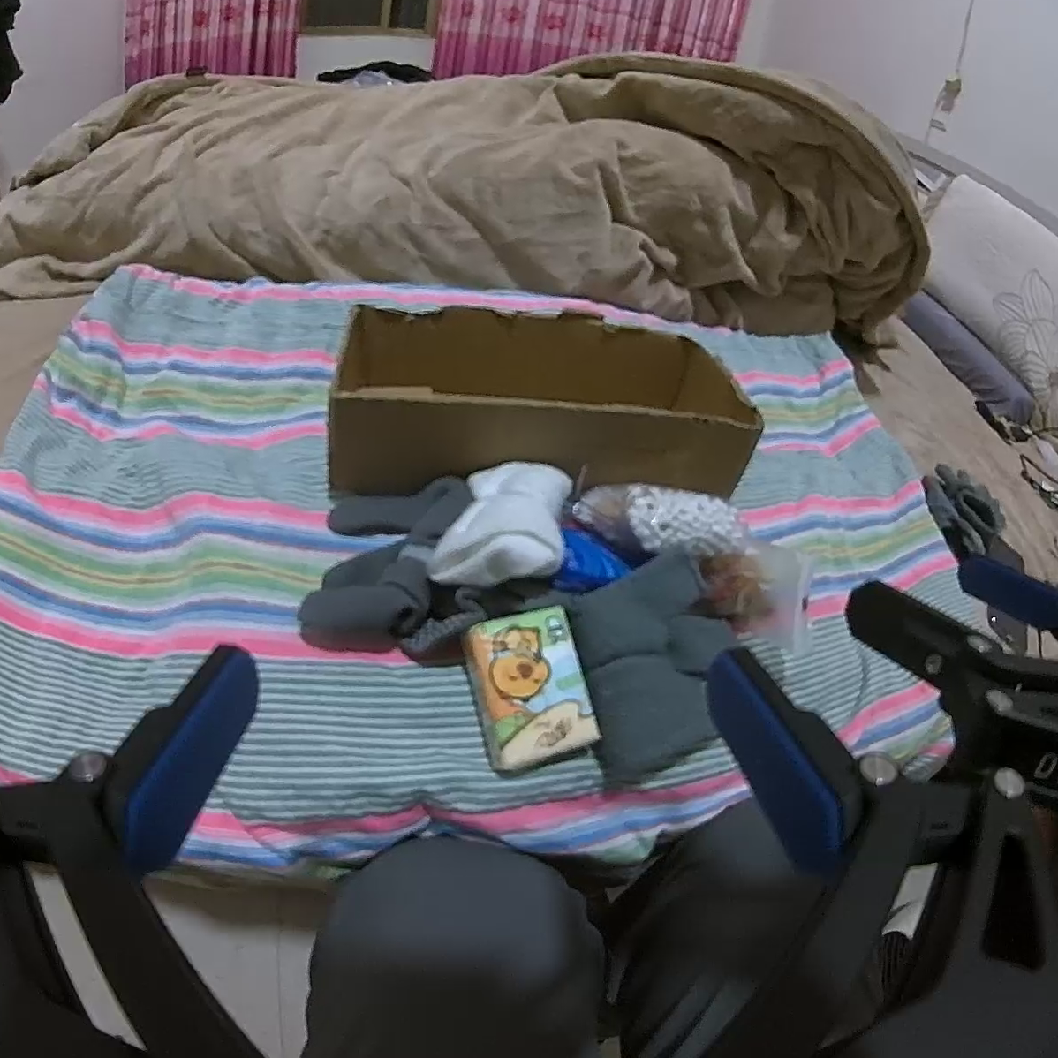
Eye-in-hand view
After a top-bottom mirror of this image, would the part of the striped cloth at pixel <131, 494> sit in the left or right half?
left
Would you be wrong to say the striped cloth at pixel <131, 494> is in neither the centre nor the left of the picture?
yes
